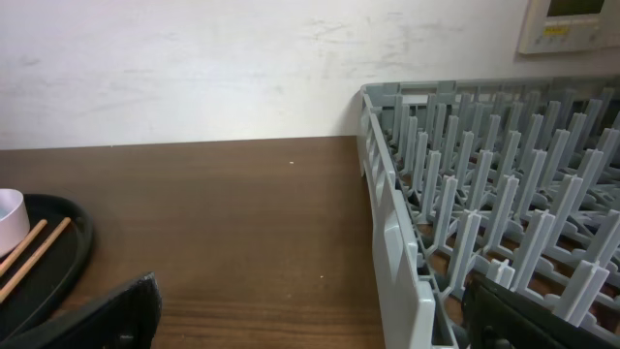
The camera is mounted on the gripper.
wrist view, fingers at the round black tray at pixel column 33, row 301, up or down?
down

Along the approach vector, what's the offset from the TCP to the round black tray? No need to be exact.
150 millimeters

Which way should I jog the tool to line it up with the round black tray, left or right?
left

